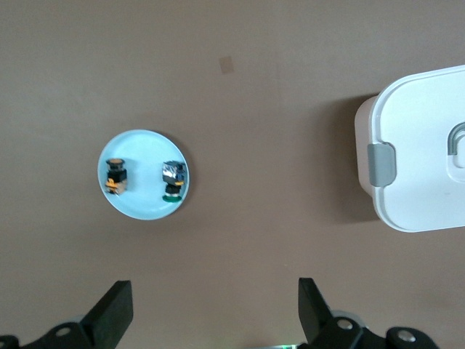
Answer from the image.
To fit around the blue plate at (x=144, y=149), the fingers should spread 18.9 cm.
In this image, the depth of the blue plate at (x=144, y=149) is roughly 57.2 cm.
